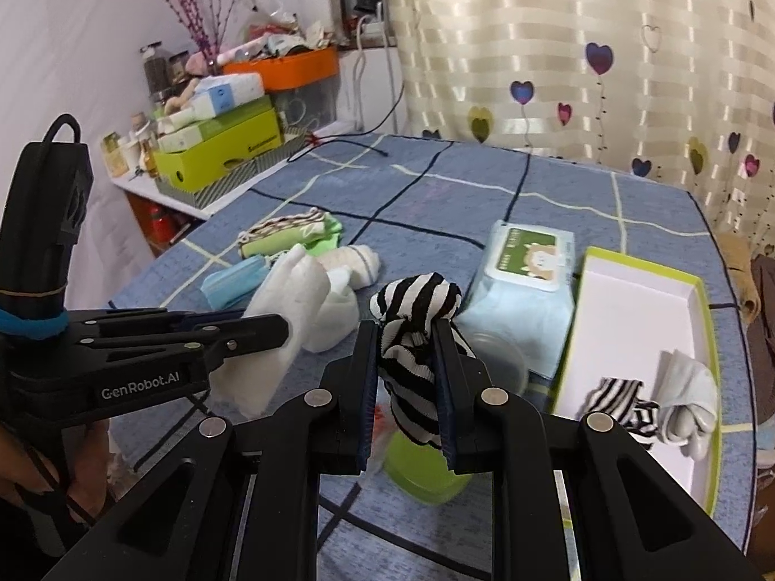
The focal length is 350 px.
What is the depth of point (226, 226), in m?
0.492
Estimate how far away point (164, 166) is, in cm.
59.9
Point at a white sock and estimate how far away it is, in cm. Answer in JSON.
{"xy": [359, 258], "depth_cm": 34.7}
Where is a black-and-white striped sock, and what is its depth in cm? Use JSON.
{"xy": [406, 306], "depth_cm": 12.6}
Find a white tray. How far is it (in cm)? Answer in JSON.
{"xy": [640, 311], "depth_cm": 29.6}
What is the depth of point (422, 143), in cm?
68.7
